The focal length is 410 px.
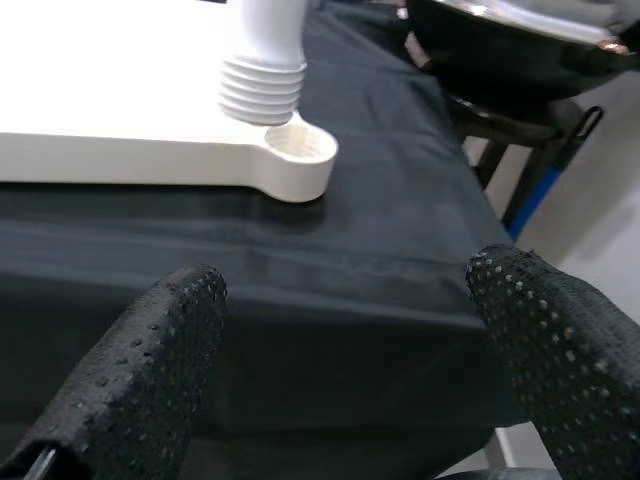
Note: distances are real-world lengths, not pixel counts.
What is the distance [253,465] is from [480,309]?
1.118 ft

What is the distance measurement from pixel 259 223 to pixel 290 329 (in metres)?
0.068

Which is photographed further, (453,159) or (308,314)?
(453,159)

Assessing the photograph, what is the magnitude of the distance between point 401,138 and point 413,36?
272 millimetres

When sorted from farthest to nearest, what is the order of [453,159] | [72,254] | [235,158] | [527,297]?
[453,159]
[235,158]
[72,254]
[527,297]

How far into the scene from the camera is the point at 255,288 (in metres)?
0.218

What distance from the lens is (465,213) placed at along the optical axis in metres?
0.292

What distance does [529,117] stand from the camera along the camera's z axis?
1.689 ft

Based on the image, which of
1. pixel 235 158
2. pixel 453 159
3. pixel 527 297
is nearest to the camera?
pixel 527 297

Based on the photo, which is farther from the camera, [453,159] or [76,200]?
[453,159]

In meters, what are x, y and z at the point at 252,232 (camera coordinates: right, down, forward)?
(-0.043, -0.004, 0.244)

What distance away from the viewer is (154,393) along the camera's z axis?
0.209 ft

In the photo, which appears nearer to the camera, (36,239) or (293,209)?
(36,239)

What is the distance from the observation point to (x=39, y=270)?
0.204 meters

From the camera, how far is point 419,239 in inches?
10.38

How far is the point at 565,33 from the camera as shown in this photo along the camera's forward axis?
0.400 m

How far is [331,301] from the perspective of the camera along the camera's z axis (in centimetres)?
22.1

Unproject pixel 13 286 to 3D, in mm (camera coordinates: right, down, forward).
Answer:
(-156, 24, 203)

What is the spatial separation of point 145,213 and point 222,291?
0.165m

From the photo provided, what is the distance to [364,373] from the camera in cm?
26.0

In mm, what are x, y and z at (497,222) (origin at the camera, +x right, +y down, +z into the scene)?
(129, -12, 301)

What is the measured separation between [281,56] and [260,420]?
9.97 inches

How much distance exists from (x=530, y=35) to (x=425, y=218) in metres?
0.265
